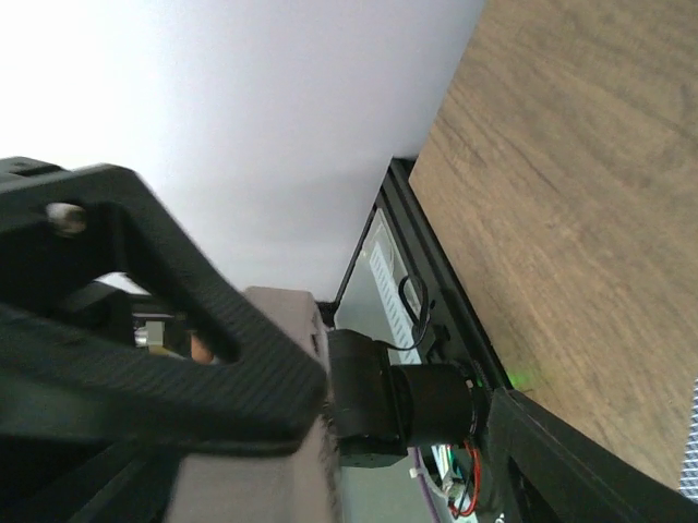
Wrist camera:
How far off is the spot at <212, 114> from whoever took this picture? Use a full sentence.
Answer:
Looking through the camera, the spot at <212, 114> is about 45.3 centimetres away.
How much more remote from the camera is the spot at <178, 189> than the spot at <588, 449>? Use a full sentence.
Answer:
Along the optical axis, the spot at <178, 189> is offset behind the spot at <588, 449> by 44.5 centimetres.
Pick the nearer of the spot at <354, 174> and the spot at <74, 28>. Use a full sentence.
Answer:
In this photo, of the spot at <354, 174> and the spot at <74, 28>, the one closer to the camera is the spot at <74, 28>.
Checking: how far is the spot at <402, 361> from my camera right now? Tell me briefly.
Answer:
The depth of the spot at <402, 361> is 45.4 centimetres.
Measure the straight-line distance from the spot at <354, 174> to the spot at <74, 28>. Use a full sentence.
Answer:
Going straight from the spot at <354, 174> to the spot at <74, 28> covers 31.8 centimetres.
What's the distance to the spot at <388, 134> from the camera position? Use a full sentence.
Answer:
The spot at <388, 134> lies at roughly 50.9 centimetres from the camera.
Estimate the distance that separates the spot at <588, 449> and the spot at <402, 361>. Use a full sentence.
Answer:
The distance separating the spot at <588, 449> and the spot at <402, 361> is roughly 39.8 centimetres.
